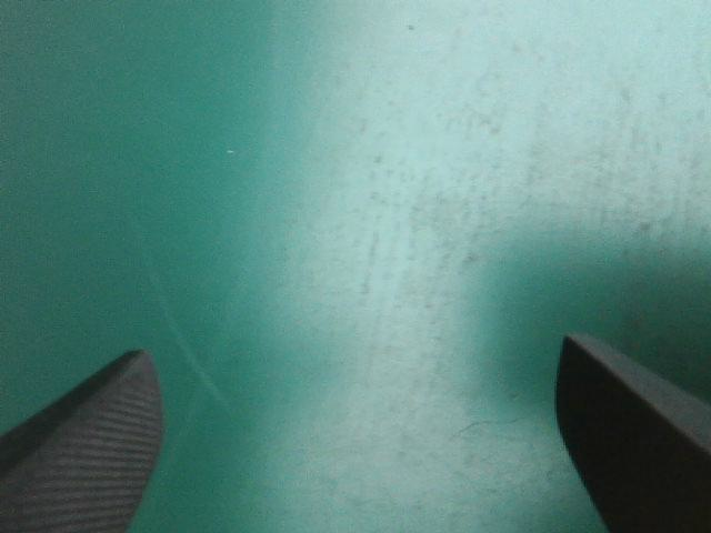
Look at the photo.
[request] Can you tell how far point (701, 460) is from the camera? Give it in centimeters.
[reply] Around 7.4 centimeters.
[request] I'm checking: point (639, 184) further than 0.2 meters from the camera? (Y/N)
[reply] Y
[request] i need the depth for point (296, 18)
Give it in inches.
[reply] Around 12.3 inches.
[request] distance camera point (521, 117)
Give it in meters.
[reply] About 0.326 meters from the camera.
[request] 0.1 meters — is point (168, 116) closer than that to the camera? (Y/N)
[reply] N
